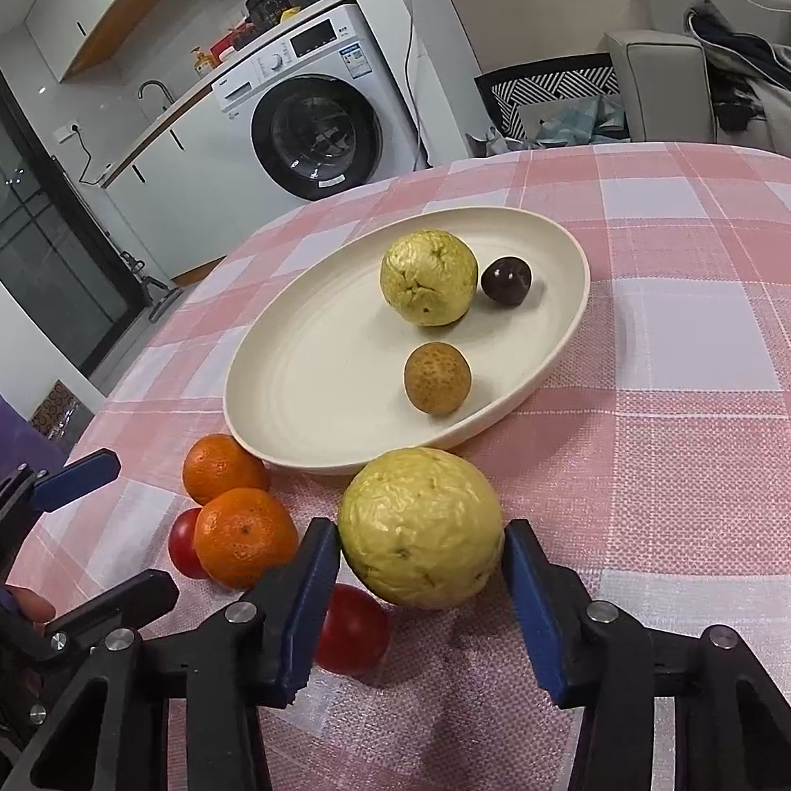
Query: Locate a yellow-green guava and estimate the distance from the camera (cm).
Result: <420, 526>, 9.9 cm
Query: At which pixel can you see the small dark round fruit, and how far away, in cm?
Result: <506, 281>, 19.0 cm
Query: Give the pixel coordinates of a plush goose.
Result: Not found.
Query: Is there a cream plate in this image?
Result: Yes.
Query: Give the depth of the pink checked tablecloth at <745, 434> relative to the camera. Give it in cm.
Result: 12.0
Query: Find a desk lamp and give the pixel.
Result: No desk lamp in this image.
